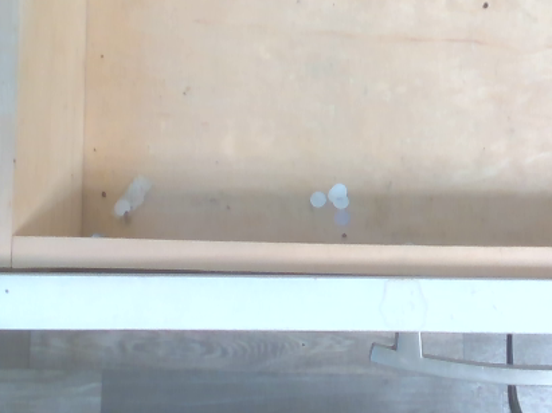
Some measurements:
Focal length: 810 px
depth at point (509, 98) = 40.1 centimetres
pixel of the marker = Not visible
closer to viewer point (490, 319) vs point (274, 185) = Point (490, 319)
